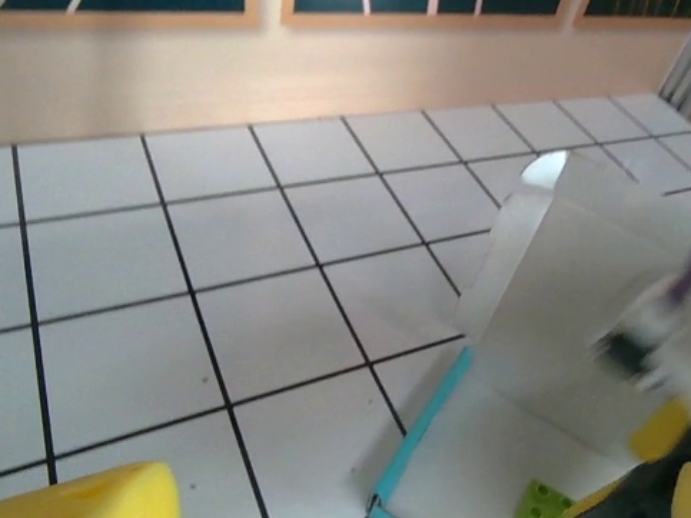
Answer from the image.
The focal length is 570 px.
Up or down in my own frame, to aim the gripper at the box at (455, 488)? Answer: Down
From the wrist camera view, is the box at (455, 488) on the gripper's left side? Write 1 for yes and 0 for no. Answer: 0
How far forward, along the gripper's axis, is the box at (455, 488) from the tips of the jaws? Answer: Around 19.5 cm
